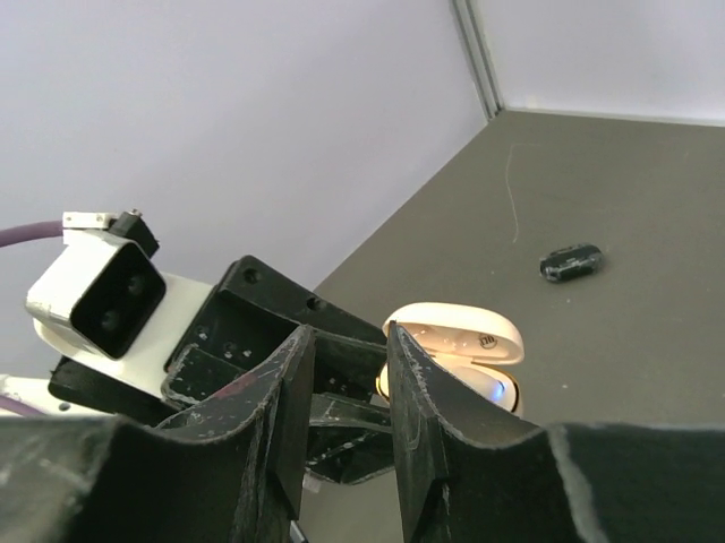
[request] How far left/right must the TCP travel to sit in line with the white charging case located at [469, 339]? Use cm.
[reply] Estimate: 4.2 centimetres to the right.
